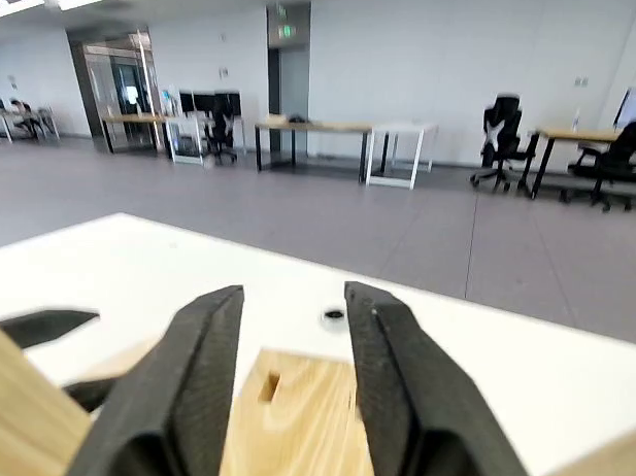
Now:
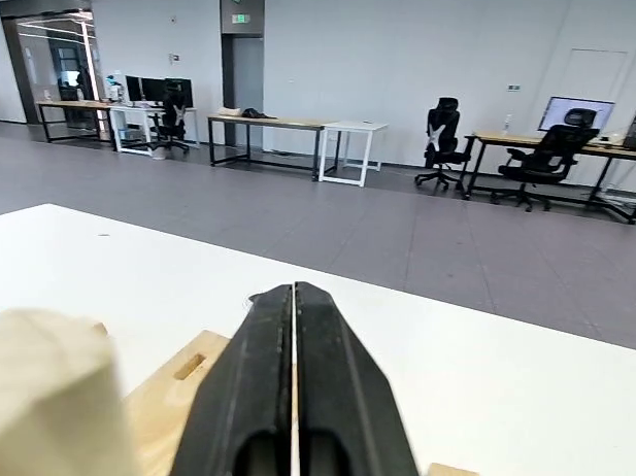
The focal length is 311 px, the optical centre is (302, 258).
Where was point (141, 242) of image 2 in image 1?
[211, 252]
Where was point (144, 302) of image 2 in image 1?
hidden
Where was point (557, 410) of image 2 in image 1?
out of view
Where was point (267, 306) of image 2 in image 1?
on the gripper
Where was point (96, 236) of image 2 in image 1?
[168, 246]
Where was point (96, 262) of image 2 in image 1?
[171, 272]
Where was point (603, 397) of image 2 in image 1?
out of view
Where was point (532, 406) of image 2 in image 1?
out of view
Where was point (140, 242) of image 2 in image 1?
[210, 252]
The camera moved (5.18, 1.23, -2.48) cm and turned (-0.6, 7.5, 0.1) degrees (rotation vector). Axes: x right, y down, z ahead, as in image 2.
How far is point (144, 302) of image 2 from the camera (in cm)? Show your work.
Match in image 1: hidden, so can't triangulate
Depth by eye ≈ 41.4 cm
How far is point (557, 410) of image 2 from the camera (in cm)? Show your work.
Match in image 1: out of view, so can't triangulate
Depth by eye ≈ 28.9 cm
